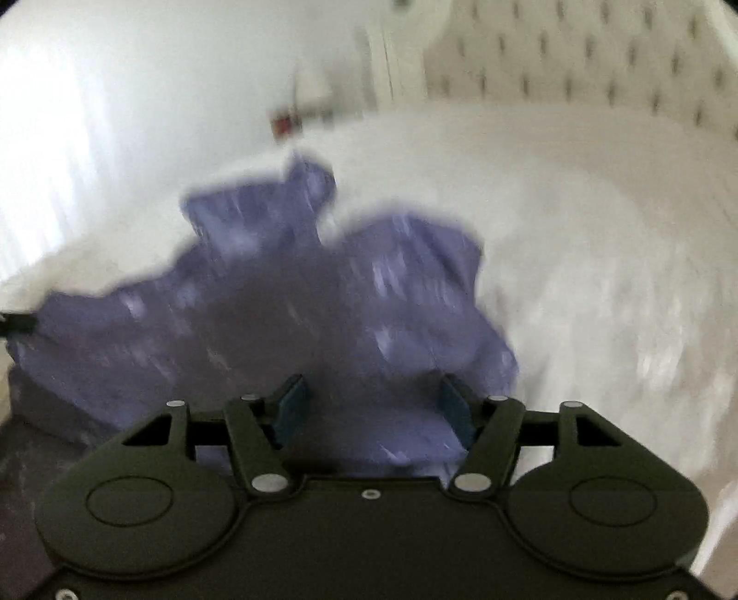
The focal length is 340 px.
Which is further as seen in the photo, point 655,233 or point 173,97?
point 173,97

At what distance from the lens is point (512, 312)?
0.814 ft

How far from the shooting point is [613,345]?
0.670 feet

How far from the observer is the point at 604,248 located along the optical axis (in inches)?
10.97

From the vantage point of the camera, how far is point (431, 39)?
93.1cm

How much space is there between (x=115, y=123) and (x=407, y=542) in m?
1.637

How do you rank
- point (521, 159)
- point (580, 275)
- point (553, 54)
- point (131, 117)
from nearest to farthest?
point (580, 275) < point (521, 159) < point (553, 54) < point (131, 117)

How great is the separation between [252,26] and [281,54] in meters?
0.220

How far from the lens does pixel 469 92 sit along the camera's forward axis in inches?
38.18

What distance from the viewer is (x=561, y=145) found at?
0.494 meters

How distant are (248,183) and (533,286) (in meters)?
0.386

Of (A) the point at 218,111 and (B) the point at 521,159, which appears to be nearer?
(B) the point at 521,159

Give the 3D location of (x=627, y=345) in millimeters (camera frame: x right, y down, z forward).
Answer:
(184, 26, 201)

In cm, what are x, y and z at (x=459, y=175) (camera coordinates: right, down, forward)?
(11.8, -18.9, 45.0)

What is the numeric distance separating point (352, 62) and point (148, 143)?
0.968m

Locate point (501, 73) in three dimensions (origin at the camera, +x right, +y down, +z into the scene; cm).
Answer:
(39.7, -74.7, 85.0)

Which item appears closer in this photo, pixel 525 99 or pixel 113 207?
pixel 525 99

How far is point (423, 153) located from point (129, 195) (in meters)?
1.305

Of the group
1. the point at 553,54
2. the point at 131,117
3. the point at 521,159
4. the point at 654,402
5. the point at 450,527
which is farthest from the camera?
the point at 131,117

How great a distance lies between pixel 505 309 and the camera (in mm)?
251

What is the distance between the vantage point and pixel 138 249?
42.0 centimetres

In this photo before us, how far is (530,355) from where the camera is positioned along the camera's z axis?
220 mm

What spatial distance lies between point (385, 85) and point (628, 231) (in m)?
1.239
